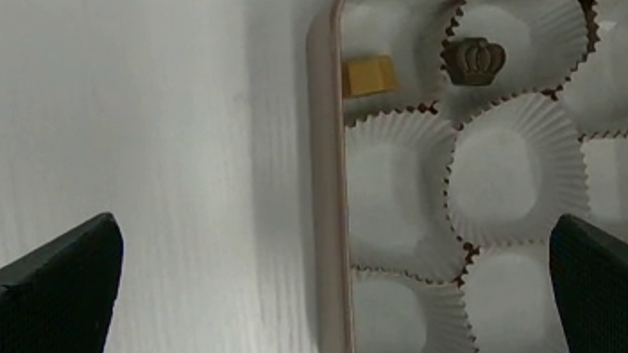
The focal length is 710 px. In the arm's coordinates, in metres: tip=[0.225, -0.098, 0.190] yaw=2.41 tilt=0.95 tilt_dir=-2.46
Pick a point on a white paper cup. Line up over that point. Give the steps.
White paper cup: at (414, 350)
Spot straight below the gripper: (253, 215)
Offset right in the picture ~ 0.075 m
Offset up in the picture ~ -0.062 m
Picture right, in the arm's axes = (cos(yaw), sin(yaw)) = (cos(2.41), sin(2.41)) = (-0.744, 0.668)
Picture up, in the arm's axes = (-sin(yaw), cos(yaw)) = (-0.668, -0.744)
Move = offset right * picture right + offset up * picture up = 0.075 * (-0.744, 0.668) + (-0.062) * (-0.668, -0.744) = (-0.014, 0.096) m
Goal = tip + move = (0.225, -0.098) + (-0.014, 0.096) = (0.211, -0.002) m
Length of the move = sqrt((-0.014)**2 + 0.096**2) = 0.097 m
Lined up already (within 0.02 m)? 0.097 >= 0.02, so no
